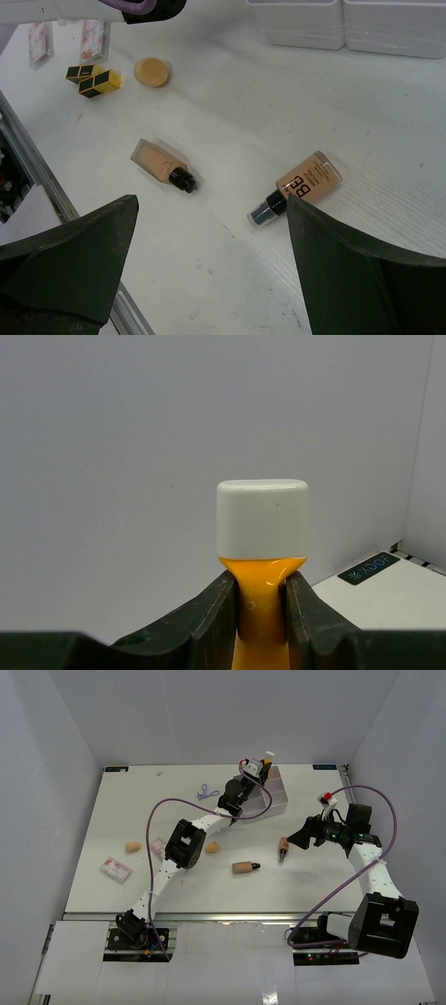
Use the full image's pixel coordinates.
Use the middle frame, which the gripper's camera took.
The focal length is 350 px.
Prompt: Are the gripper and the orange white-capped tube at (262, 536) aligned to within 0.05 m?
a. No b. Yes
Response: b

